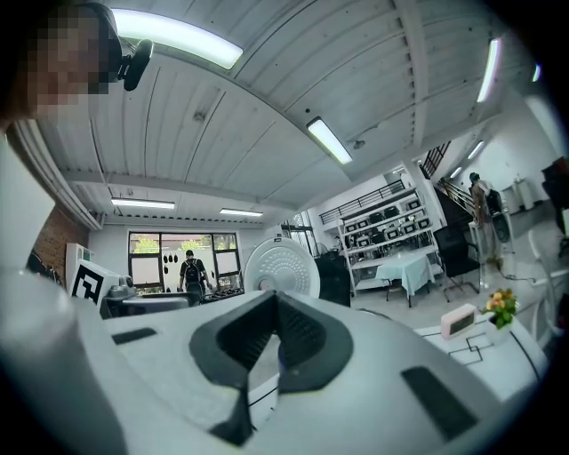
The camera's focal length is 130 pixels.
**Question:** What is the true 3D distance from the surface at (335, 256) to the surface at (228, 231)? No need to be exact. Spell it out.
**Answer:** Three hundred fifty-four centimetres.

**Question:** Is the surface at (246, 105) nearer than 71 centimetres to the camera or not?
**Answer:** No.

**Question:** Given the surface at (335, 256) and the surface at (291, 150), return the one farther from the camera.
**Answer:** The surface at (335, 256).

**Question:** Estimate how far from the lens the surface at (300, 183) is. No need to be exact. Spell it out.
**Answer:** Three hundred ten centimetres.

